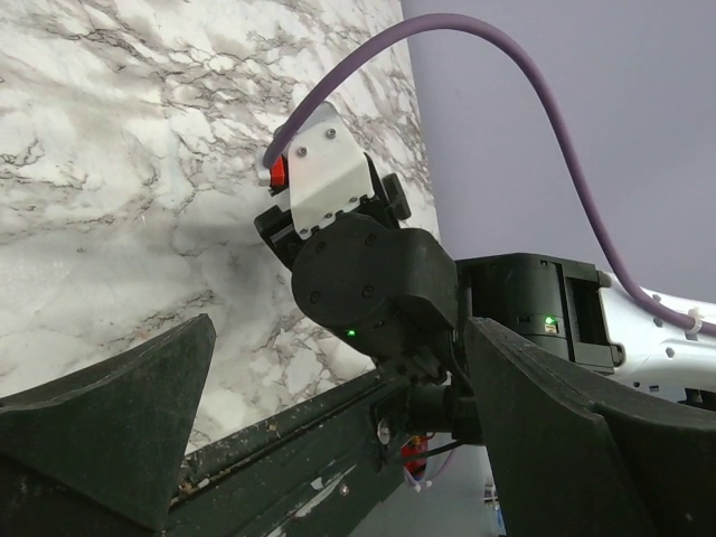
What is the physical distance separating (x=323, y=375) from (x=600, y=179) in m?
0.58

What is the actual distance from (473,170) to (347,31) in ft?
1.15

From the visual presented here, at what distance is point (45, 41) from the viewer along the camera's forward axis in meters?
0.28

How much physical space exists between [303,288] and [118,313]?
0.15 meters

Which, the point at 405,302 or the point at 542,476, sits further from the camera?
the point at 405,302

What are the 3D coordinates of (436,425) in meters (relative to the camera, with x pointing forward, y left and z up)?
(0.561, -0.097, -0.195)

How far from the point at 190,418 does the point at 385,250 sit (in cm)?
11.2

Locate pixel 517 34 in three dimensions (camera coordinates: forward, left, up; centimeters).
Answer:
(79.9, -28.8, 44.2)

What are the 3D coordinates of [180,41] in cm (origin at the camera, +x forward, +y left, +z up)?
(37.1, 15.4, 19.8)

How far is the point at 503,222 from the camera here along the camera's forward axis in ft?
2.70

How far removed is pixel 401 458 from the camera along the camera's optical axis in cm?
57.0

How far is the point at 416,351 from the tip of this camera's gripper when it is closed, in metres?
0.11

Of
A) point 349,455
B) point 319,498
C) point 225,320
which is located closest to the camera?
point 225,320

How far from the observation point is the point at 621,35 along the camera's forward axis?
0.71 metres

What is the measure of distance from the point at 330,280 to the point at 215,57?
12.00 inches

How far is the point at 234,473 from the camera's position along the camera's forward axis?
0.35 meters

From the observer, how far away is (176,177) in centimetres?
34.6

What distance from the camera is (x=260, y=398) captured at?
38.5cm

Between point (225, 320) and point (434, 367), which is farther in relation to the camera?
point (225, 320)

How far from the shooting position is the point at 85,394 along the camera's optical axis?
8.4 cm

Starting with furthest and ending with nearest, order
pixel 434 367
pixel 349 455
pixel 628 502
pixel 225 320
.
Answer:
pixel 349 455
pixel 225 320
pixel 434 367
pixel 628 502

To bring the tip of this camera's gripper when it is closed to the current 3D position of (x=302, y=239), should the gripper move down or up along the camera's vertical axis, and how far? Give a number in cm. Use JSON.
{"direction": "up", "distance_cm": 4.2}

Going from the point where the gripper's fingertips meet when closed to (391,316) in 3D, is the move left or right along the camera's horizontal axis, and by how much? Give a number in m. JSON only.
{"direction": "right", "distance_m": 0.021}

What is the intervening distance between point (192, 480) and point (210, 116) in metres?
0.30

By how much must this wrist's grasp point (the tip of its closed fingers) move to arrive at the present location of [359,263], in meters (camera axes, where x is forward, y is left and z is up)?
(0.060, -0.006, 0.024)

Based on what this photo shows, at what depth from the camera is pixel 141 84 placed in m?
0.33

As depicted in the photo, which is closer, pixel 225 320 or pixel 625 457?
pixel 625 457
